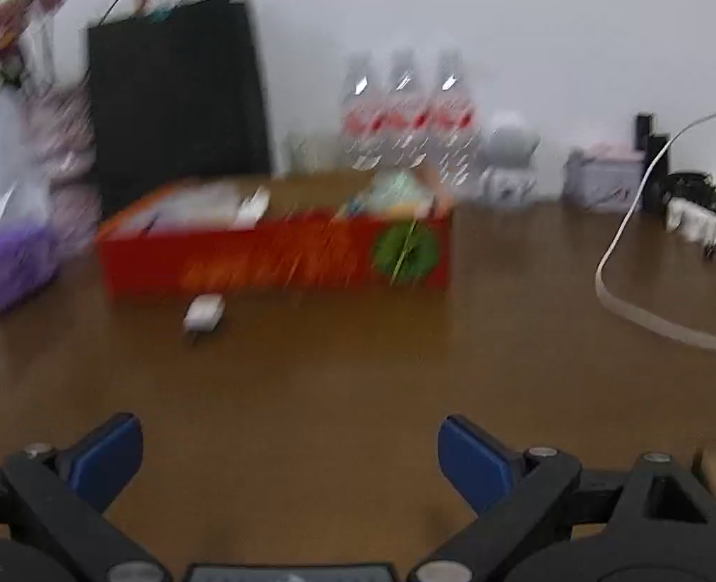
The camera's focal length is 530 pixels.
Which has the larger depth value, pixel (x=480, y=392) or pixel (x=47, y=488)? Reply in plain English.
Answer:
Between pixel (x=480, y=392) and pixel (x=47, y=488), the one lying at greater depth is pixel (x=480, y=392).
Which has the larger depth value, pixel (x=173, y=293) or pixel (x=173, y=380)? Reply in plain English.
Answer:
Between pixel (x=173, y=293) and pixel (x=173, y=380), the one lying at greater depth is pixel (x=173, y=293).
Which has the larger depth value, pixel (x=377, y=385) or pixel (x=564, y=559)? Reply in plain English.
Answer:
Between pixel (x=377, y=385) and pixel (x=564, y=559), the one lying at greater depth is pixel (x=377, y=385).
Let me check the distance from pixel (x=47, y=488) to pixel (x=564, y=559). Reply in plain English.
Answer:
A straight line from pixel (x=47, y=488) to pixel (x=564, y=559) would be 77 mm long.
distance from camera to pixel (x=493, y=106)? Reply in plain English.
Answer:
The distance from the camera to pixel (x=493, y=106) is 720 mm.
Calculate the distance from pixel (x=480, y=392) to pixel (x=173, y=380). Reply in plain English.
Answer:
The vector from pixel (x=480, y=392) to pixel (x=173, y=380) has a length of 203 mm.
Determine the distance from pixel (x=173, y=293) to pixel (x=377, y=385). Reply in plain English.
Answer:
The real-world distance between pixel (x=173, y=293) and pixel (x=377, y=385) is approximately 234 mm.
